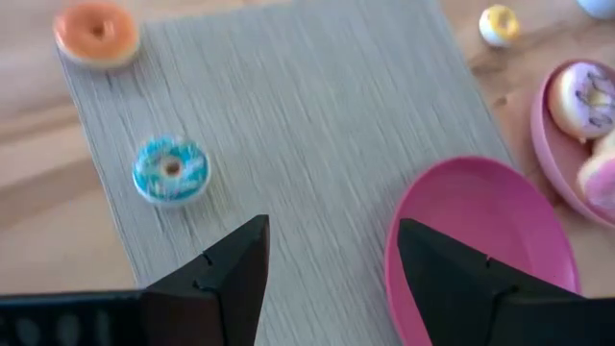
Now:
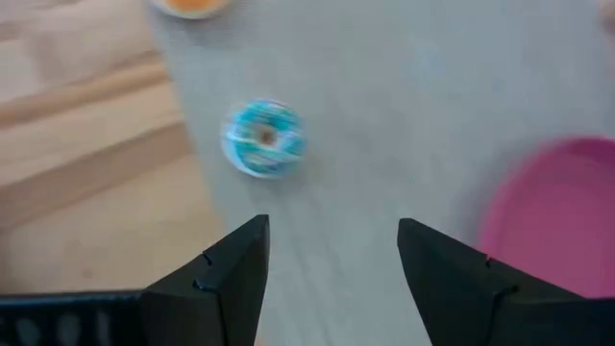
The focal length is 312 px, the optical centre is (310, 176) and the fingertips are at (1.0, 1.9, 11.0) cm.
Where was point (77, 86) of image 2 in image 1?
out of view
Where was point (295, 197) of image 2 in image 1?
[202, 221]
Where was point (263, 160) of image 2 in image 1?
[168, 188]
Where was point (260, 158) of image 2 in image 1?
[165, 186]
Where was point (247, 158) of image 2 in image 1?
[152, 187]
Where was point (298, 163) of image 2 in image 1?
[202, 189]
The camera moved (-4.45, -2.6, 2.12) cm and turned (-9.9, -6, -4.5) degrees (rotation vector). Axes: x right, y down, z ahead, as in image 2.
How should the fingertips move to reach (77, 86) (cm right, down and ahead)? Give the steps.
Same point in image 1: out of view, so can't triangulate
Estimated depth ≈ 18.8 cm
Right of the camera ≈ -14.2 cm
Down from the camera ≈ -5.5 cm
Offset = (right, down, depth) − fingertips = (-14.2, -5.5, 18.8) − (1.0, 1.9, 11.0) = (-15.2, -7.4, 7.8) cm
Between the fingers? no
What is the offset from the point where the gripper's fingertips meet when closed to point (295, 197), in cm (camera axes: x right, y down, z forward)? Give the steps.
Same point in image 1: (202, 221)
Lens distortion: small
With the camera's turn undone = (202, 221) rotated by (9.9, 6, 4.5) degrees = (237, 159)
Shift in x = 237 − 295 = -58 px
Pixels from centre = 237 − 310 = -73 px
Depth = (focal length × move right − pixels from centre × move ahead) / shift = (312 × (-4.45) − (-73) × 2.12) / (-58) = (-1388.4 − (-154.76)) / (-58) = -1233.64 / (-58) = 21.3 cm
Right of the camera = (x − centre x) × depth / focal length = (295 − 310) × 21.3 / 312 = -1.0 cm
Down from the camera = (y − centre y) × depth / focal length = (197 − 176) × 21.3 / 312 = 1.4 cm
Offset = (right, down, depth) − fingertips = (-1.0, 1.4, 21.3) − (1.0, 1.9, 11.0) = (-2.0, -0.5, 10.3) cm
Between the fingers? no
